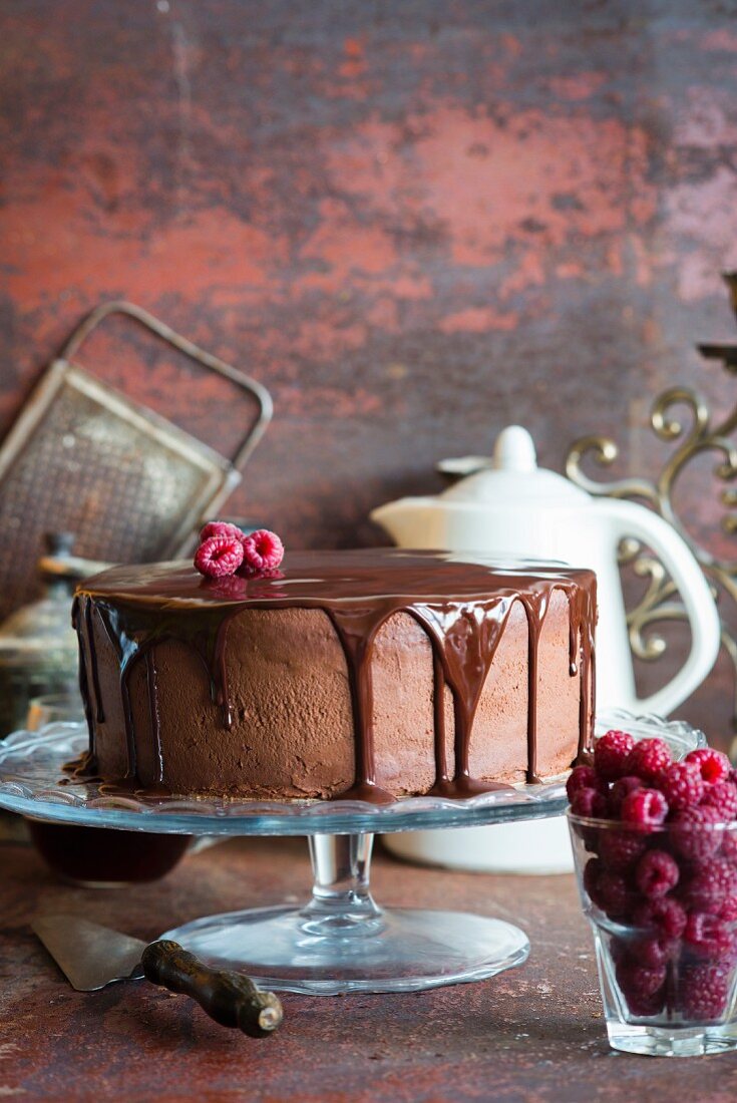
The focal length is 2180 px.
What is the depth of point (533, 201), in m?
1.225
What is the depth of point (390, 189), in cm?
122.4
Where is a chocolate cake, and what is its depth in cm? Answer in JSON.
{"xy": [339, 676], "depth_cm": 85.5}
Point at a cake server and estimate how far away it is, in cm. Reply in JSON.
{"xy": [156, 967], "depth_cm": 86.1}
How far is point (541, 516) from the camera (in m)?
1.032
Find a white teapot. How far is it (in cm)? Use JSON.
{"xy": [570, 538], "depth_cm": 103.8}
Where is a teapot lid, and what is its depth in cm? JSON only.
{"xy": [515, 477], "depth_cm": 106.0}
